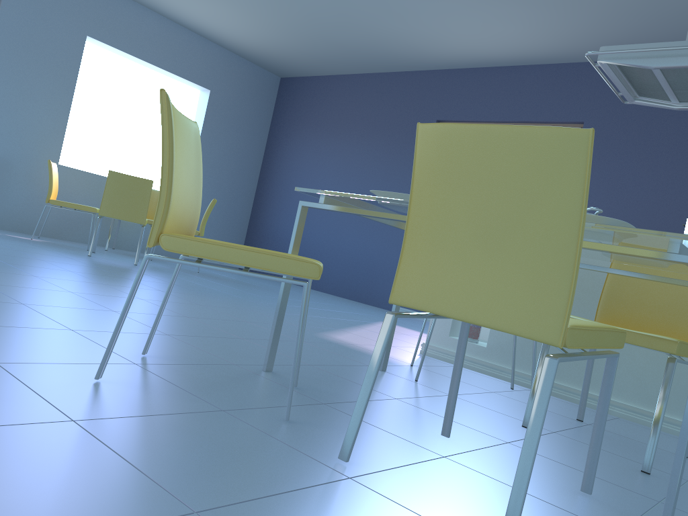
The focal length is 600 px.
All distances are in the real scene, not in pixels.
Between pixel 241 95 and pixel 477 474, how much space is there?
21.5ft

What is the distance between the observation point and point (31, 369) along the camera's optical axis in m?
1.37

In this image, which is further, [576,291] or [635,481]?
[576,291]

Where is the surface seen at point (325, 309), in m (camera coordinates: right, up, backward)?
(-0.14, -0.40, -4.58)

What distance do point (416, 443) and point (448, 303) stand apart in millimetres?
488

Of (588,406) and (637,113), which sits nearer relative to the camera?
(588,406)

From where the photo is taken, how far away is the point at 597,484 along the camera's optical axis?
4.74 ft

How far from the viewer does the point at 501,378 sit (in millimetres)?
2860

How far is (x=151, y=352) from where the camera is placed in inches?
71.1

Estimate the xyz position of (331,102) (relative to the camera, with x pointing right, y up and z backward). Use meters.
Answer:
(-0.15, 1.82, -6.96)

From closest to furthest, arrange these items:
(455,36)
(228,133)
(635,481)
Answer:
(635,481)
(455,36)
(228,133)

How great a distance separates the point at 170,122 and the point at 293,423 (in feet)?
2.50

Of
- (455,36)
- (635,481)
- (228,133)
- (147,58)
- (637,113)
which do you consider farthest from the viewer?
(228,133)

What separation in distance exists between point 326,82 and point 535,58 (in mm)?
2639

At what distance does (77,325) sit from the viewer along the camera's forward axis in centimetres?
196

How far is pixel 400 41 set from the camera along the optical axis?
18.2 ft

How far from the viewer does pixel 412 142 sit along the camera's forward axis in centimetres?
614

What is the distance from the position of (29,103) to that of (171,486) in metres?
5.50

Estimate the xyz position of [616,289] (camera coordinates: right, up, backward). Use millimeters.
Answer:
(982, -113, -2147)

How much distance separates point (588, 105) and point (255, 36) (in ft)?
11.2

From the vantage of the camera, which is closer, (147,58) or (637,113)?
(637,113)

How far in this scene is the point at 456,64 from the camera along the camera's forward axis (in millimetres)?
5819

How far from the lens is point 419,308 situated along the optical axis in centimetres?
117
